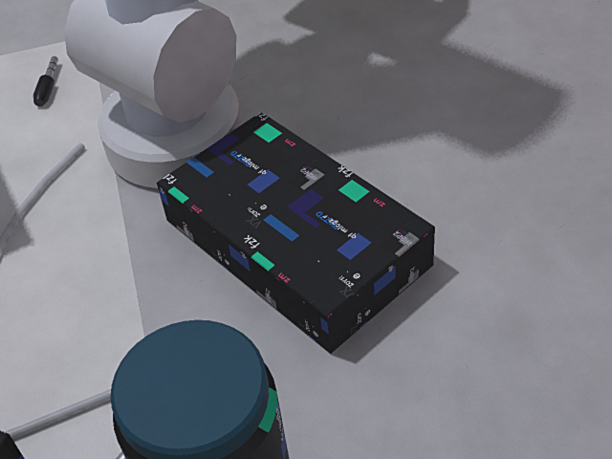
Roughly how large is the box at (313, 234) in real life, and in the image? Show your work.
True size ≈ 17.2 cm
Endpoints: (207, 147), (393, 299)
Apparent size = √((393 - 207)² + (299 - 147)²) = 240 px
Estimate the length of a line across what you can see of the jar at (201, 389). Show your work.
True size ≈ 7.6 cm
Endpoints: (111, 389), (275, 389)
Apparent size = 275 - 111 = 164 px
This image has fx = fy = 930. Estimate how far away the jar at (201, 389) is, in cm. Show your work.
Distance from the camera = focal length × true size / apparent size = 930 × 7.6 / 164 = 43.1 cm
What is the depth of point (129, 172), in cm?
68.5
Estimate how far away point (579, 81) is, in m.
0.737
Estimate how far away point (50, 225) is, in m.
0.676
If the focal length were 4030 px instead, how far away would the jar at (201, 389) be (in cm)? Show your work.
Distance from the camera = focal length × true size / apparent size = 4030 × 7.6 / 164 = 186.8 cm
